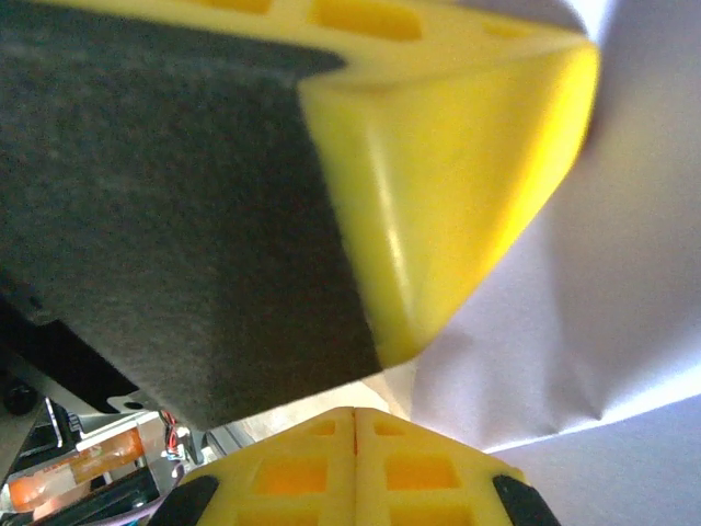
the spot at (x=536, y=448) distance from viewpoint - 3.0 in
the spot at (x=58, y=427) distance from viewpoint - 11.8 in
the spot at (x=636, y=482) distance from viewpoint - 2.5 in
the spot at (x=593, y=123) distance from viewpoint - 2.2 in
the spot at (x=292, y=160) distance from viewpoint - 1.2 in
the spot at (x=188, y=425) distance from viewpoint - 2.5 in
